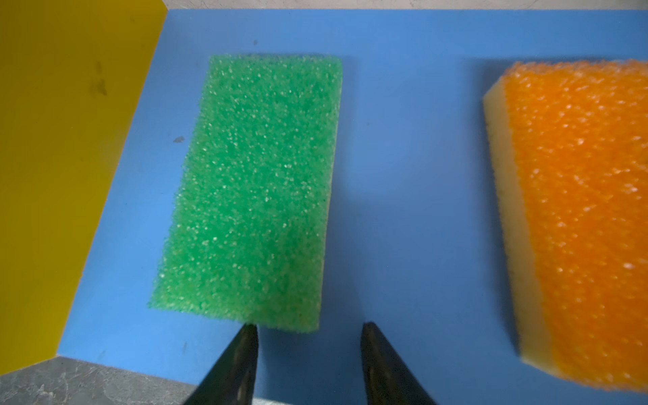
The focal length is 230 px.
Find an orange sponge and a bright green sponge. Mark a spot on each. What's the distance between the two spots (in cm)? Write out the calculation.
Orange sponge: at (578, 210), depth ≈ 8.5 cm
Bright green sponge: at (252, 189), depth ≈ 9.8 cm
Difference across the image ≈ 12.6 cm
Depth difference = 9.8 - 8.5 = 1.3 cm
Distance = √(difference across the image² + depth difference²) = √(12.6² + 1.3²) = 12.7 cm
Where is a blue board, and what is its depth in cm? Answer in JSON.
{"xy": [403, 140], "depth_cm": 11.8}
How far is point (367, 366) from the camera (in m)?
0.08
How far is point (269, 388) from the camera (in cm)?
9.8
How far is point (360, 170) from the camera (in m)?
0.12
